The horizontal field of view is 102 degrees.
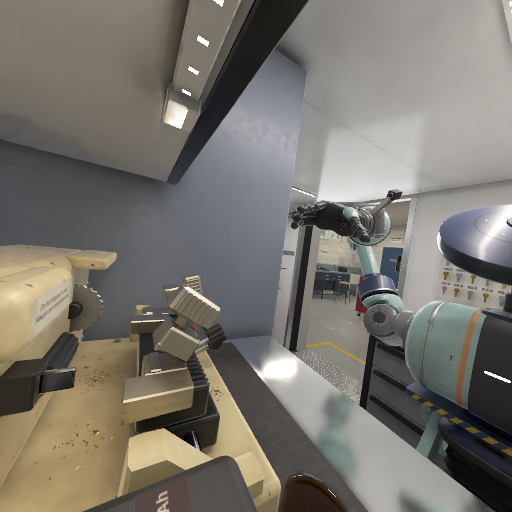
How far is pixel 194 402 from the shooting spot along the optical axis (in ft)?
0.626

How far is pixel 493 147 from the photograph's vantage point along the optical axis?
90.2cm

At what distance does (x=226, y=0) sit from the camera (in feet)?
0.314

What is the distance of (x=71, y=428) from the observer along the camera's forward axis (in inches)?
8.17

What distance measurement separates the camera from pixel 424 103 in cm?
71.4

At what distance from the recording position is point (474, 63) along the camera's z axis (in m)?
0.559

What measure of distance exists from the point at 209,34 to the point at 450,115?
104.9 centimetres

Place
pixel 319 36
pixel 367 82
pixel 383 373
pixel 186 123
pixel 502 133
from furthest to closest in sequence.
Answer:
1. pixel 383 373
2. pixel 502 133
3. pixel 367 82
4. pixel 319 36
5. pixel 186 123

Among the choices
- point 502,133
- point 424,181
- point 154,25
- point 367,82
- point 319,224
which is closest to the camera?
point 154,25

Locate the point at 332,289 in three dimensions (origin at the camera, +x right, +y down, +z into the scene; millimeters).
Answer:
(2844, 1245, 7689)

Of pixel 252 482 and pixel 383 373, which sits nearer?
pixel 252 482

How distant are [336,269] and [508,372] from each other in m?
7.765

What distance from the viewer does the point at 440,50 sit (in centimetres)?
53.8

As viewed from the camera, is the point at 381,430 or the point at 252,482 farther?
the point at 381,430

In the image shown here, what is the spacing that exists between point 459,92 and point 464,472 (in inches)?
40.14

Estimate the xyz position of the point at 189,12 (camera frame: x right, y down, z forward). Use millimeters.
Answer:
(-33, -122, 103)

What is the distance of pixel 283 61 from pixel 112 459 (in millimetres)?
856

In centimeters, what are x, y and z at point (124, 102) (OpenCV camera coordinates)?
(-12.2, -14.2, 19.2)

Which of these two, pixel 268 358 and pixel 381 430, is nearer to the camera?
pixel 381 430

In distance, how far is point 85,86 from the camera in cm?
17.7

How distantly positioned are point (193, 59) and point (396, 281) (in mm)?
8566

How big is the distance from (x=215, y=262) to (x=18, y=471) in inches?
16.22

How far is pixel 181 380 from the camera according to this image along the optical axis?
17.2cm
